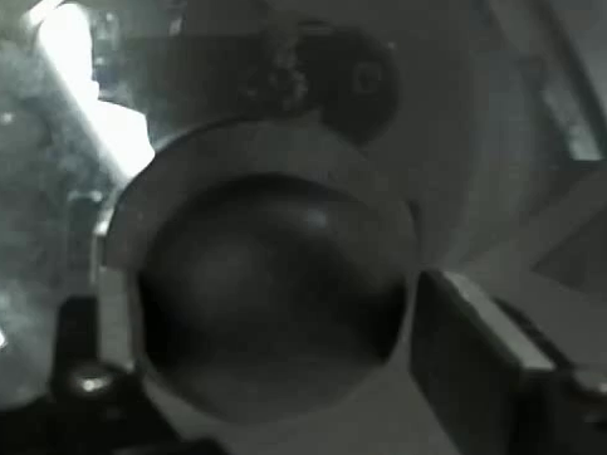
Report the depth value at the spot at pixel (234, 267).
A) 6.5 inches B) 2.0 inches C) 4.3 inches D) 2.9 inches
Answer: A)
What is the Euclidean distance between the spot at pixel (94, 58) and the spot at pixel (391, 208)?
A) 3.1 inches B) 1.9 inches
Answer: A)
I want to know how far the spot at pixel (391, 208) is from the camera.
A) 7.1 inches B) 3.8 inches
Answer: A)
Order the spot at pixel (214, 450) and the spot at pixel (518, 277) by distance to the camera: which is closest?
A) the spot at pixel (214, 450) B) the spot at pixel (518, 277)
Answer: A)
